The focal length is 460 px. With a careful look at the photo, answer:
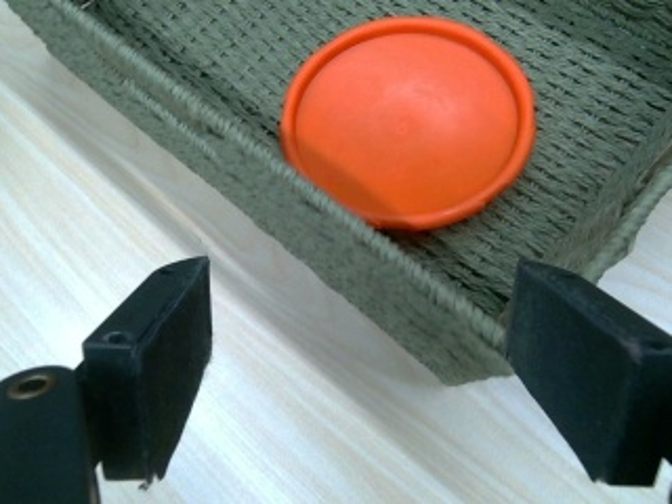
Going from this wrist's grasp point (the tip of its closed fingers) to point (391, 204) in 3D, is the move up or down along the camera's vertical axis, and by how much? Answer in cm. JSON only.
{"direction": "up", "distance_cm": 3.3}

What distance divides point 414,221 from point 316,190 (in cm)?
10.3

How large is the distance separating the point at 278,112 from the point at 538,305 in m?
0.252

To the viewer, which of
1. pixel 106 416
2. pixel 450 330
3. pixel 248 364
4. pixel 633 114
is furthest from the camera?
pixel 633 114

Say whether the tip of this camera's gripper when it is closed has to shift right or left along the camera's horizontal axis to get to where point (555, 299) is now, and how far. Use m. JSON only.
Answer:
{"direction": "right", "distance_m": 0.037}

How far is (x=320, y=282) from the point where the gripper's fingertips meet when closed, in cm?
16.0

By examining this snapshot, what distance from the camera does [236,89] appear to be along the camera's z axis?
0.313m

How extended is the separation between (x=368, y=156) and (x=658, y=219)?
0.554ft

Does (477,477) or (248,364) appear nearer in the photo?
(477,477)

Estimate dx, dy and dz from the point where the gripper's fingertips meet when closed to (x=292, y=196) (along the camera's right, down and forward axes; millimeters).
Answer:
(-20, -28, 62)

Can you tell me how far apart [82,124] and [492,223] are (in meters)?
0.289

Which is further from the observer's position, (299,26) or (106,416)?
(299,26)

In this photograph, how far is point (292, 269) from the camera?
27.5 cm

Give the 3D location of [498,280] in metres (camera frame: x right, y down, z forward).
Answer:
(0.091, 0.016, 0.262)

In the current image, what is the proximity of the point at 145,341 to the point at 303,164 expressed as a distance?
0.220 metres

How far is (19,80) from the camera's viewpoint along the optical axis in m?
0.339

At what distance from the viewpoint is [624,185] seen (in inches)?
8.07

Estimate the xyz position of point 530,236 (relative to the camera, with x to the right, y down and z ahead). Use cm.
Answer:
(11.2, -0.9, 26.9)

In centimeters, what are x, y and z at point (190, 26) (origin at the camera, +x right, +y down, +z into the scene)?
(-10.9, -16.8, 33.3)

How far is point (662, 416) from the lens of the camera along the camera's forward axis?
0.228 ft

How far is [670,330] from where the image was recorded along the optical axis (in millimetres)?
249

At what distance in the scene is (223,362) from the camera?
0.866 ft

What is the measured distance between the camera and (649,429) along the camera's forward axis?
0.070 metres

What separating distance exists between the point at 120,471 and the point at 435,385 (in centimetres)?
20.6

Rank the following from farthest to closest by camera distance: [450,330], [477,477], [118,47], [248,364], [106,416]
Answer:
[248,364]
[477,477]
[118,47]
[450,330]
[106,416]

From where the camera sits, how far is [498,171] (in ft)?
0.862

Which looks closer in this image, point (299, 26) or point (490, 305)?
point (490, 305)
